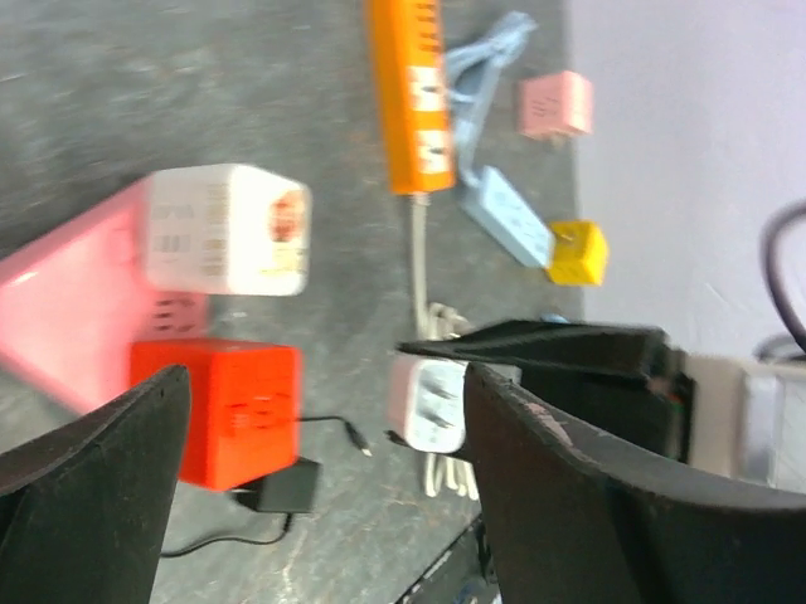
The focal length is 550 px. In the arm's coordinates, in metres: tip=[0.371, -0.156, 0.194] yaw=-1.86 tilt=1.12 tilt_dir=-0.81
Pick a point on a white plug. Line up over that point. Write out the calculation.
White plug: pixel (423, 378)
Spot straight below the gripper: (108, 349)
Error right in the picture ≈ 0.104 m
Error up in the picture ≈ -0.015 m
Picture right, in the arm's axes = (cos(yaw), sin(yaw)) = (cos(-1.86), sin(-1.86)) = (-0.285, -0.958)
Picture up, in the arm's axes = (-sin(yaw), cos(yaw)) = (0.958, -0.285)
Move = error right * picture right + error up * picture up = 0.104 * (-0.285, -0.958) + (-0.015) * (0.958, -0.285) = (-0.044, -0.095) m
Target = tip + move = (0.371, -0.156) + (-0.044, -0.095) = (0.327, -0.251) m
Distance to move = sqrt((-0.044)^2 + (-0.095)^2) = 0.105 m
Lined up before the move (within 0.02 m)? 0.105 >= 0.02, so no
